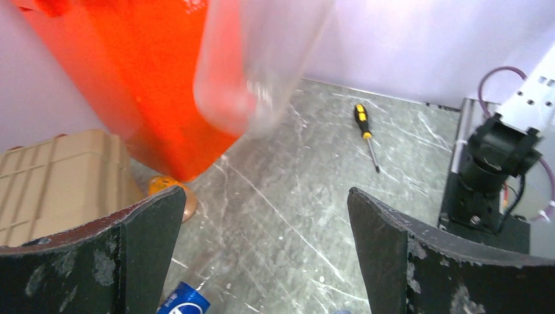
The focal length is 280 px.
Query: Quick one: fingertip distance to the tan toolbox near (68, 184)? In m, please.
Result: 0.275 meters
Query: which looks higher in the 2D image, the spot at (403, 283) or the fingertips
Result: the fingertips
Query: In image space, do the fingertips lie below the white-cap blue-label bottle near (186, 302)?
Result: no
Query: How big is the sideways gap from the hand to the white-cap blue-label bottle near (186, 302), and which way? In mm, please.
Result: left 111 millimeters
